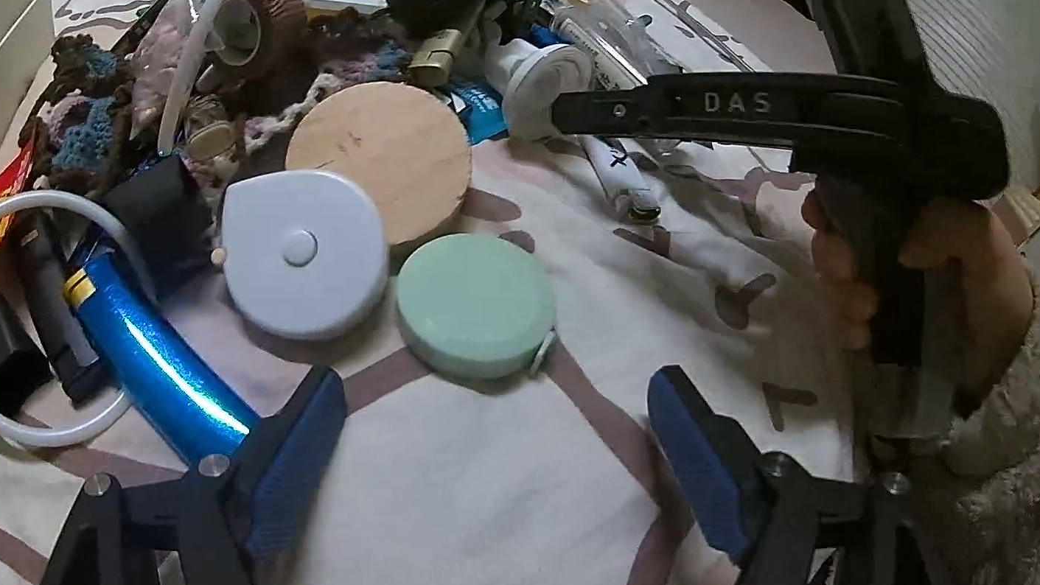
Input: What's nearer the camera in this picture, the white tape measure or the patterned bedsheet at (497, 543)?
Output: the patterned bedsheet
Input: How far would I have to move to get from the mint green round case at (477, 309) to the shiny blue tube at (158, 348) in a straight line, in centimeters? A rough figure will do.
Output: 9 cm
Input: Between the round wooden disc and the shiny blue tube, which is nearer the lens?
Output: the shiny blue tube
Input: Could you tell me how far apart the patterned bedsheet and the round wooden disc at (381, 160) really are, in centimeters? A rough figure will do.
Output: 12 cm
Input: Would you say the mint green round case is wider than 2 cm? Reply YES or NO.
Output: YES
